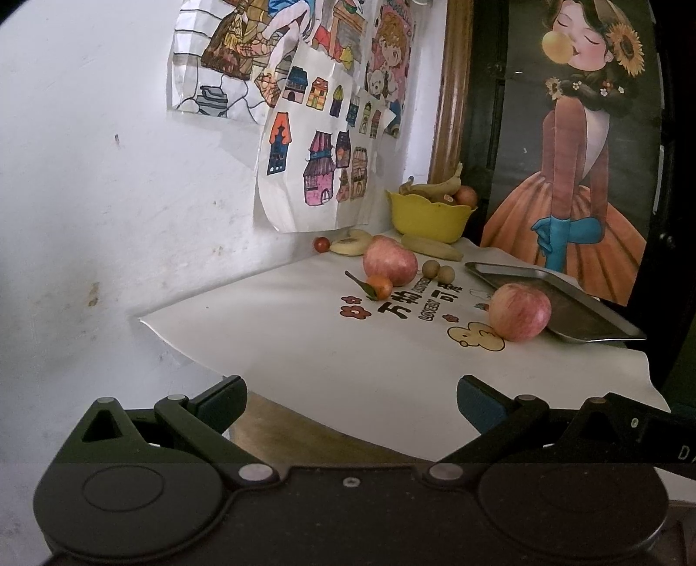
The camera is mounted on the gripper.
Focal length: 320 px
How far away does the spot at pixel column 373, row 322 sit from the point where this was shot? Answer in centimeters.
30.2 centimeters
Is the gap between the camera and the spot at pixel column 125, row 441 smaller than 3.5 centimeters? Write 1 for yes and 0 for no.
0
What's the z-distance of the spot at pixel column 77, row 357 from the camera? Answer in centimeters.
19.0 centimeters
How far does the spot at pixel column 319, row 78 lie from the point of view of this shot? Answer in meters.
0.364 meters
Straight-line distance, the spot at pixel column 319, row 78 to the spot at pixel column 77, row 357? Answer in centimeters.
42.5 centimeters
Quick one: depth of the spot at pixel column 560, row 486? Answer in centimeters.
4.6 centimeters
